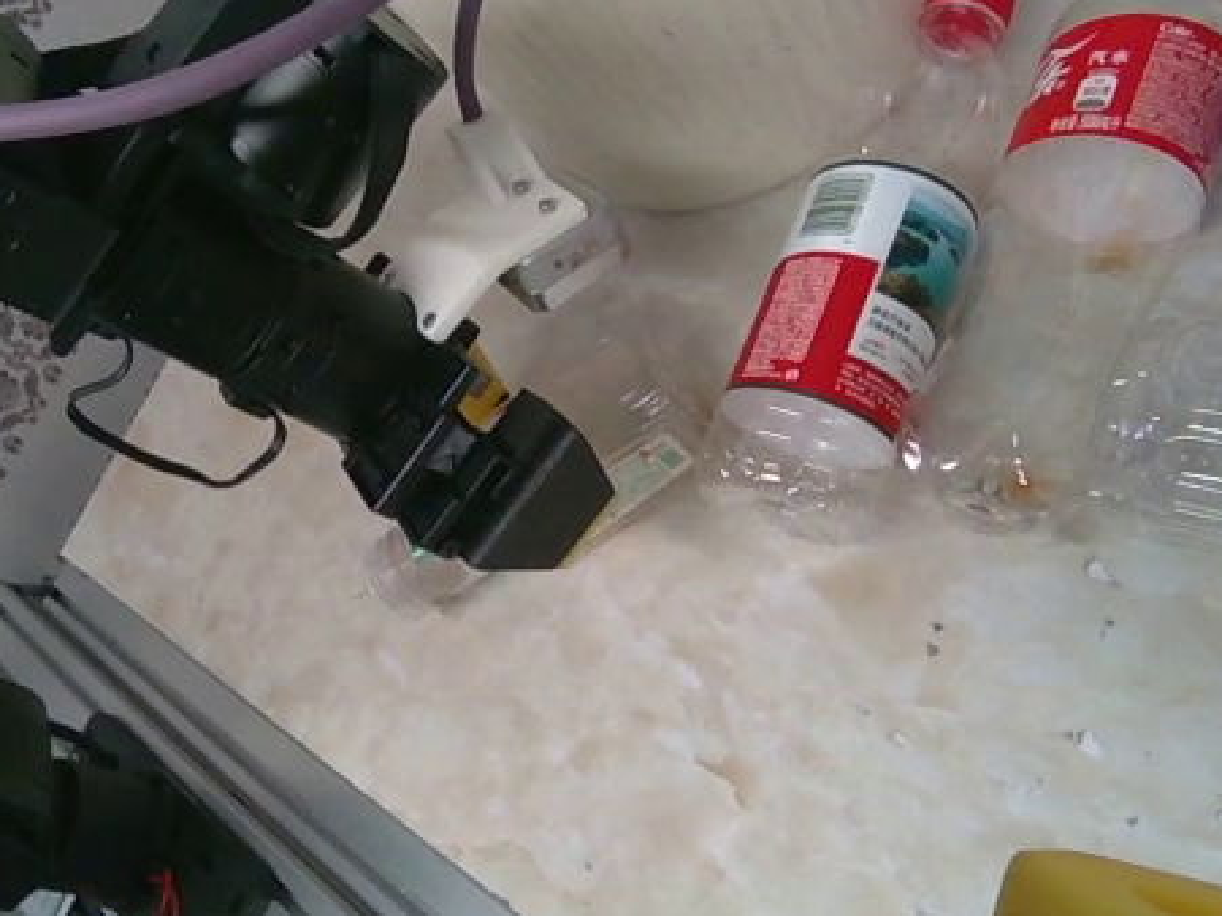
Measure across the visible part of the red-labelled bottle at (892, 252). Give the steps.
Physical span ≈ 6.2 cm
Opposite edges: (801, 214), (969, 284)
Span in the image = sqrt((969 - 801)^2 + (284 - 214)^2) = 182 px
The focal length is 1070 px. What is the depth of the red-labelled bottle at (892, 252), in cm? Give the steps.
Depth = focal length * physical span / span in the image = 1070 * 6.2 / 182 = 36.5 cm
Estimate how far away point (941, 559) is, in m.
0.363
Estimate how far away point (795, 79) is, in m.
0.421
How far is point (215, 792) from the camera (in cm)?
55.1
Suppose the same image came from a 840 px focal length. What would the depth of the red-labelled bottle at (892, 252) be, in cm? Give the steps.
Depth = focal length * physical span / span in the image = 840 * 6.2 / 182 = 28.6 cm
